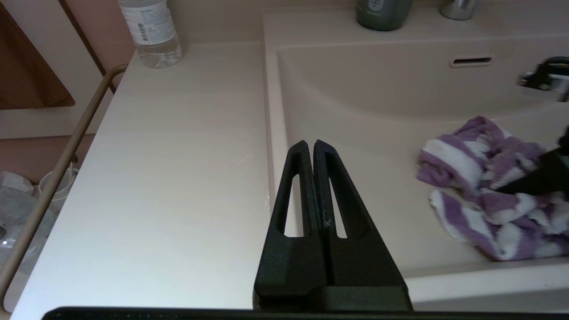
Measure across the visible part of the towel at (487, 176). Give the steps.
Physical size ≈ 19.1 cm
Edge pixels: (462, 126), (528, 258)
Size in the image = √((528 - 462)² + (258 - 126)²) = 148 px
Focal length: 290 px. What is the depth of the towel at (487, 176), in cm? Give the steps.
Distance from the camera = focal length · physical size / size in the image = 290 · 19.1 / 148 = 37.4 cm
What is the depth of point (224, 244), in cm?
27.9
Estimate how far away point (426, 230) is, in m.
0.350
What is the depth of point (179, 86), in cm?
43.6
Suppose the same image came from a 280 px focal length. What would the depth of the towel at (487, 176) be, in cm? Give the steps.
Distance from the camera = focal length · physical size / size in the image = 280 · 19.1 / 148 = 36.1 cm
